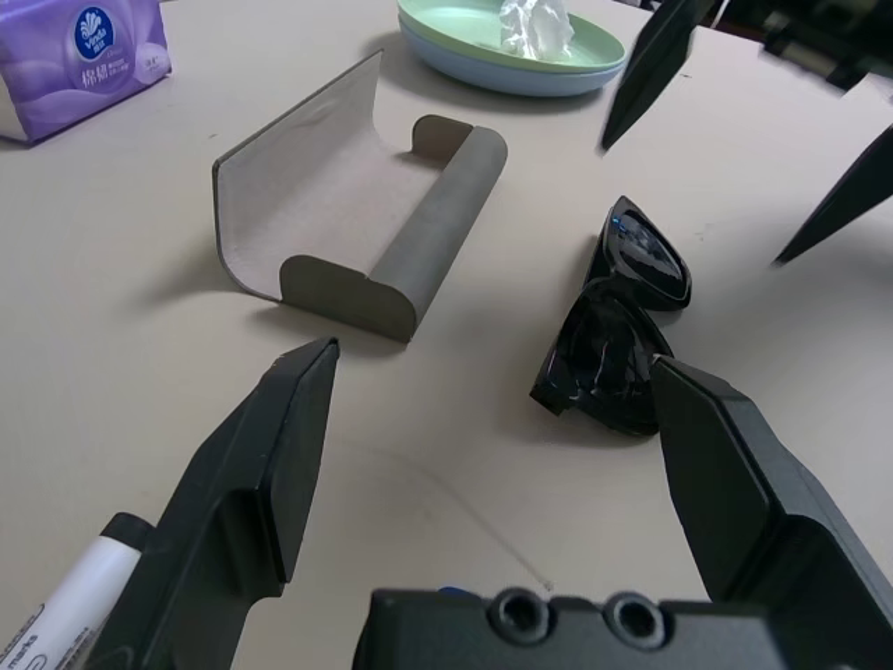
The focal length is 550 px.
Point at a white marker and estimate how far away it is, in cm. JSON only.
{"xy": [57, 635], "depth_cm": 12.4}
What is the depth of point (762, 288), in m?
0.288
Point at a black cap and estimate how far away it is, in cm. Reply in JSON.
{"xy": [129, 529], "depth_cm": 14.2}
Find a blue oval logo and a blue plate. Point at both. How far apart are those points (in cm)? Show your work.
Blue oval logo: pixel (94, 31), depth ≈ 29.0 cm
Blue plate: pixel (479, 73), depth ≈ 39.2 cm
Difference across the image ≈ 21.4 cm
Depth difference = 39.2 − 29.0 = 10.2 cm
Straight-line distance = √(difference across the image² + depth difference²) = √(21.4² + 10.2²) = 23.7 cm
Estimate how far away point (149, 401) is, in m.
0.186
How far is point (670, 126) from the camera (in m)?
0.424
